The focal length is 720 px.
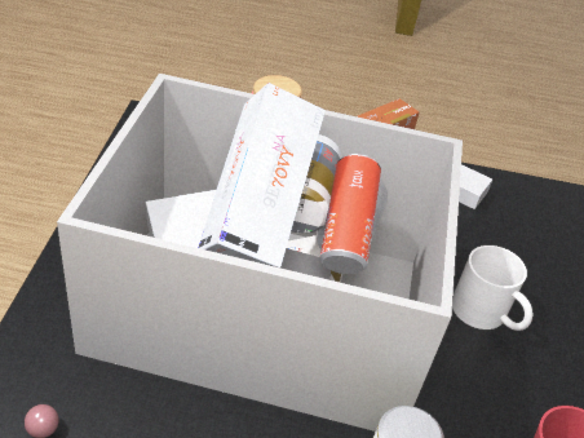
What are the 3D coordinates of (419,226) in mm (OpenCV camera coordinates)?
(177, 11, 1003)

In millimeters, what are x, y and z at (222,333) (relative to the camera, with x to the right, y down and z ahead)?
(-75, 125, 781)

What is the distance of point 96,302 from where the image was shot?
31.23 inches

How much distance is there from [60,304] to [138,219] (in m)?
0.150

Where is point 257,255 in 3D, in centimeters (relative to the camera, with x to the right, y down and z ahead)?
(-3.5, 3.7, 72.6)

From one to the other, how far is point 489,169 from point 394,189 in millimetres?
342

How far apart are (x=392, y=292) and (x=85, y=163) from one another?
1.545m

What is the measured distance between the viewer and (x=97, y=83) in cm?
263.1

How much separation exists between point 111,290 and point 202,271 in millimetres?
118

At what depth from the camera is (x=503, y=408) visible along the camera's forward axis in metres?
0.885

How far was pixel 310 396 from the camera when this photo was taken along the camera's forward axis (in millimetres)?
821

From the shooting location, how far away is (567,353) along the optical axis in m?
0.963

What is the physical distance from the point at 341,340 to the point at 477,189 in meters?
0.504

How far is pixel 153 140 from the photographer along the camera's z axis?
946mm

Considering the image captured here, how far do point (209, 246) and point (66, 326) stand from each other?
0.916ft

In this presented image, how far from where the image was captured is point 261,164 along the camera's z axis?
2.453 ft

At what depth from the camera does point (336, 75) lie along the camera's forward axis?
2.869 meters

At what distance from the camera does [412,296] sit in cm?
95.7
